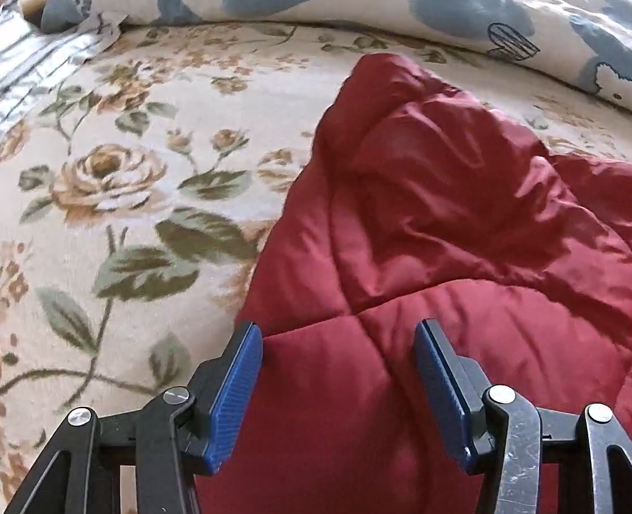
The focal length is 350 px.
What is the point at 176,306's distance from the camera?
23.3 cm

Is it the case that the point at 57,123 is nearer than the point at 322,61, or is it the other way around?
the point at 57,123

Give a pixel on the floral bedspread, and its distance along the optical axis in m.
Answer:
[76,190], 0.290 m

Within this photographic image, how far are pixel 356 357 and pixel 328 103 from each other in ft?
1.071

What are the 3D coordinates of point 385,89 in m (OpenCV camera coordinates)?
(0.039, -0.095, 0.185)

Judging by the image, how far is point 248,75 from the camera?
0.414 meters

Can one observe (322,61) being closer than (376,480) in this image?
No

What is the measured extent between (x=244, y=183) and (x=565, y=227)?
0.245 metres

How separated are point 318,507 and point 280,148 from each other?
29.4cm

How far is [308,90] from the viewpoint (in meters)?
0.395

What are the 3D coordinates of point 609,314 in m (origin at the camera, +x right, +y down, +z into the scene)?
(0.143, 0.031, 0.129)

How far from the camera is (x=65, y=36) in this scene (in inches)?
19.57

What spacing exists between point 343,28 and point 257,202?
0.436 metres

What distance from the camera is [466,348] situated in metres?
0.125

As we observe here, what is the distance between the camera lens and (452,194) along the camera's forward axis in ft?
0.555

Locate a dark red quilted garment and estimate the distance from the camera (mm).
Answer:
(473, 247), 164 mm

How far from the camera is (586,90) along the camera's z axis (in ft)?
1.581

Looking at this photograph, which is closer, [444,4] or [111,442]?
[111,442]

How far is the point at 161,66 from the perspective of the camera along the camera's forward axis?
0.432m
